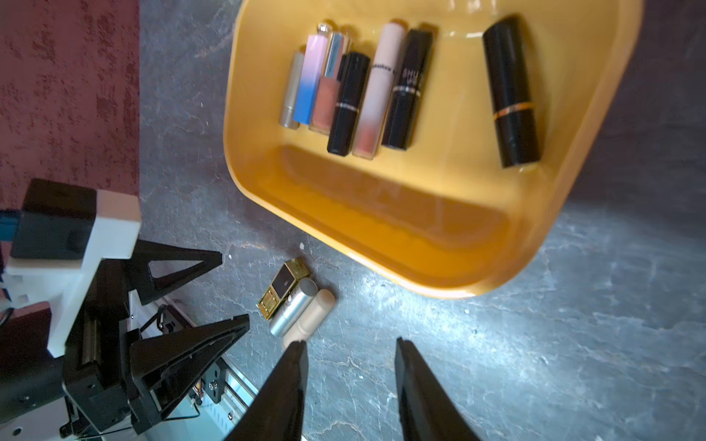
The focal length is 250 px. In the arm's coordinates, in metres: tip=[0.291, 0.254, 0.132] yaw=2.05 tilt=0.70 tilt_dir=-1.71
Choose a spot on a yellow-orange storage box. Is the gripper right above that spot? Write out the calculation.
Yellow-orange storage box: pixel (381, 263)
Where the gripper would land: (438, 273)
Offset right in the image ≈ -0.016 m
Offset up in the image ≈ 0.019 m
Image right, in the arm's axes = (cos(yaw), sin(yaw)) = (cos(2.05), sin(2.05)) = (-0.461, 0.887)
Image up, in the arm's axes = (-sin(yaw), cos(yaw)) = (-0.887, -0.461)
Move = offset right × image right + offset up × image up = -0.016 × (-0.461, 0.887) + 0.019 × (-0.887, -0.461) = (-0.009, -0.023) m
New position = tip + move = (0.291, 0.254) + (-0.009, -0.023) = (0.282, 0.231) m
Length of the move = √((-0.009)² + (-0.023)²) = 0.025 m
Lined up (within 0.02 m)? 0.025 ≥ 0.02, so no
